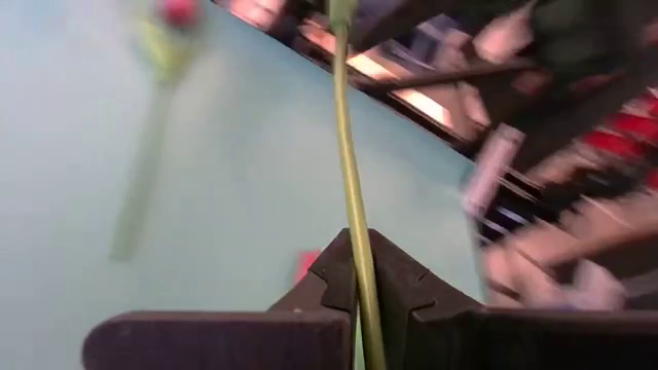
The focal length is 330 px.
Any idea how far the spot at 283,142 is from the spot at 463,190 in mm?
About 314mm
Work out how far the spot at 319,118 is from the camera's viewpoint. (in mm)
About 441mm
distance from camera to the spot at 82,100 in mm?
About 284mm
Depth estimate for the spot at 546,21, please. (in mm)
About 160mm
